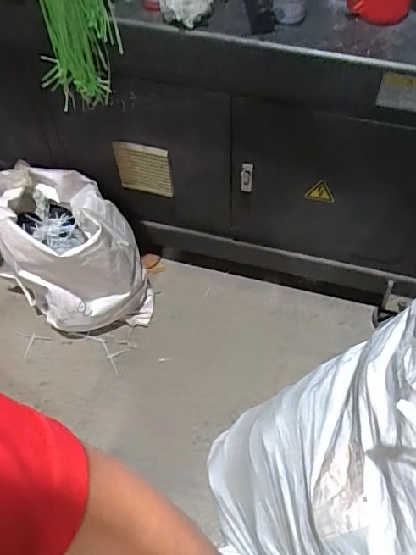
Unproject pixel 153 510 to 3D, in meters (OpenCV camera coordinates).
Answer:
(-0.031, 0.133, 0.270)

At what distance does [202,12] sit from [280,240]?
675 mm

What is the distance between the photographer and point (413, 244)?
1.179m

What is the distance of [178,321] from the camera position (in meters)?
1.434

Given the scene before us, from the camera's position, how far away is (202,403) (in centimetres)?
130.8

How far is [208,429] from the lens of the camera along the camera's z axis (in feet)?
4.154

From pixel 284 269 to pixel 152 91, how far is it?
61.5 centimetres

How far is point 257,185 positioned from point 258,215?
0.382 ft

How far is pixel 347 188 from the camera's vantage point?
1.142 m

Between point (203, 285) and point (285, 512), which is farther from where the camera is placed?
point (203, 285)

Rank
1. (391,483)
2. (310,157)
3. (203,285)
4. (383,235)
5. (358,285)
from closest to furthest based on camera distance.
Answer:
(391,483), (310,157), (383,235), (358,285), (203,285)

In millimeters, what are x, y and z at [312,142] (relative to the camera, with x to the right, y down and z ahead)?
(232, -298, 1045)

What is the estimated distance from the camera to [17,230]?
1211 millimetres

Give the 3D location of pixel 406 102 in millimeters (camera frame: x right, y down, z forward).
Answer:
(362, -320, 848)

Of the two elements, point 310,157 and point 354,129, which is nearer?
point 354,129

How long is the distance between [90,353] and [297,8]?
1030 mm

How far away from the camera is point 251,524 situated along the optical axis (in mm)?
851

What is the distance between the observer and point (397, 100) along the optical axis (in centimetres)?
85.4

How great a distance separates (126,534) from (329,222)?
1.117 m

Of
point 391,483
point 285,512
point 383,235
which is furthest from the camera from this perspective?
point 383,235

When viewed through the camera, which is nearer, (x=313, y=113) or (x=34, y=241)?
(x=313, y=113)

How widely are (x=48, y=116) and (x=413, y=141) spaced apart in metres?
0.962

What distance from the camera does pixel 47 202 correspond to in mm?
1387
